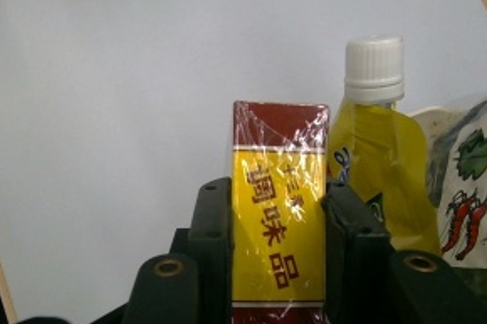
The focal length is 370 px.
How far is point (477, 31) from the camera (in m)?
0.368
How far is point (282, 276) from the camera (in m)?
0.093
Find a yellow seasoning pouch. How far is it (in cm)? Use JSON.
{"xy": [281, 130], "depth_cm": 9.5}
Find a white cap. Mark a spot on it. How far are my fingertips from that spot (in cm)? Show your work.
Where the fingertips would meet: pixel (268, 202), depth ≈ 11.2 cm
White cap: pixel (375, 51), depth ≈ 12.2 cm
Ahead = object depth - fingertip depth = 12.2 - 11.2 = 1.0 cm
Right of the fingertips ≈ 3.7 cm
Down from the fingertips ≈ -5.0 cm
Total distance = sqrt(ahead^2 + right^2 + down^2) = sqrt(1.0^2 + 3.7^2 + (-5.0)^2) = 6.3 cm
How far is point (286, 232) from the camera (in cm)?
9.3
